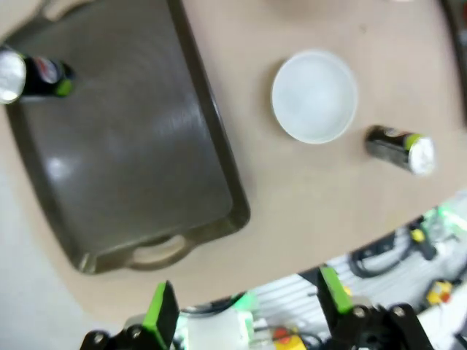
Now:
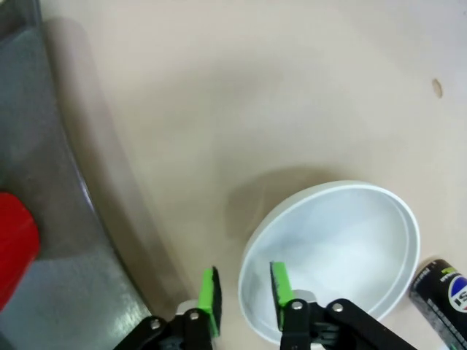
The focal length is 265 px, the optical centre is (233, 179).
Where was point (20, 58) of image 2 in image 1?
out of view
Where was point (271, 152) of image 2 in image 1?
[280, 51]
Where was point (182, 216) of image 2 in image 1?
[237, 78]
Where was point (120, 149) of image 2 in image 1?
[208, 44]
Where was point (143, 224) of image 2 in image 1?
[216, 83]
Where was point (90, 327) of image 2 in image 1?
[164, 165]
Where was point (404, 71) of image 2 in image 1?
[343, 20]
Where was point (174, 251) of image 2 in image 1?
[231, 98]
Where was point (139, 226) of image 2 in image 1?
[213, 84]
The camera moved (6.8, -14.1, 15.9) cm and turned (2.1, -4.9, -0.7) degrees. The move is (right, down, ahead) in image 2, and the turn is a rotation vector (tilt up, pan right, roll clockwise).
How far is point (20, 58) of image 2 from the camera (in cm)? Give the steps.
Same point in image 1: out of view, so can't triangulate
Depth ≈ 13.2 cm
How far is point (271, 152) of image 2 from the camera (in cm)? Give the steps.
Same point in image 1: (280, 51)
Lens distortion: too large to triangulate
Depth ≈ 16.1 cm
